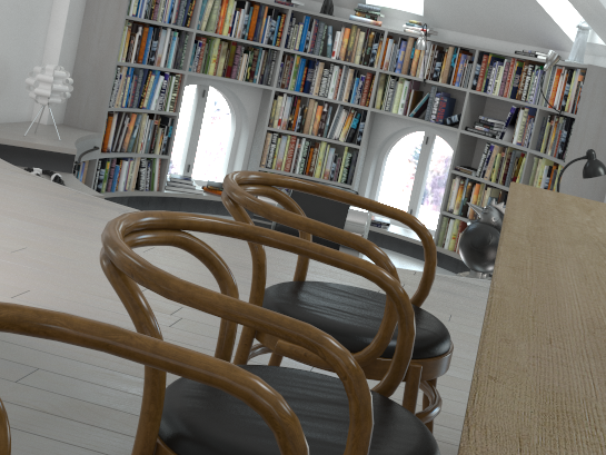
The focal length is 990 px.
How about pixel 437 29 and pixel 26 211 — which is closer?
pixel 26 211

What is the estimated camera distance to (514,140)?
851cm

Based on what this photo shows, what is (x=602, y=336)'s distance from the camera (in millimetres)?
1159

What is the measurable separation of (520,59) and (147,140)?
11.3 feet

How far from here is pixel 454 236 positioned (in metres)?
9.03

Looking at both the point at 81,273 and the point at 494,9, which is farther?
the point at 494,9

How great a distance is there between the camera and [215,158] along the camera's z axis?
28804mm

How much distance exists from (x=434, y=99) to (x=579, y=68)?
5.64 feet

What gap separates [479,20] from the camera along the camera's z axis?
8.94 meters

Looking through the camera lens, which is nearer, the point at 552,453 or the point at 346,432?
the point at 552,453

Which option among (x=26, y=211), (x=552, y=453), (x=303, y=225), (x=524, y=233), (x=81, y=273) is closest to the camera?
(x=552, y=453)

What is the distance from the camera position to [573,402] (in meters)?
0.89

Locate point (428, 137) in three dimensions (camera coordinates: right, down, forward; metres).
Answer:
(1.24, -0.88, 9.61)

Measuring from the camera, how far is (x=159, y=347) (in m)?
1.12

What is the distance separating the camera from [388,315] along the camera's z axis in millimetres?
2030

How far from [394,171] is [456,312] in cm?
2729

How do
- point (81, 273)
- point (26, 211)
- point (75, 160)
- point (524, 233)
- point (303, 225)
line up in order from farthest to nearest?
point (75, 160)
point (26, 211)
point (81, 273)
point (303, 225)
point (524, 233)

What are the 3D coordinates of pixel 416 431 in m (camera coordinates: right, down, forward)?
(0.18, 0.33, 1.61)

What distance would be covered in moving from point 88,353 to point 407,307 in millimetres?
1583

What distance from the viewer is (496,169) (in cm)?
864

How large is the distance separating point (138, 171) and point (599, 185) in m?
3.99

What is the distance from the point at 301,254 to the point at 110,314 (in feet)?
6.06

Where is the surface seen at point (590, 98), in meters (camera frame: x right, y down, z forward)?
(2.15, -0.96, 7.18)
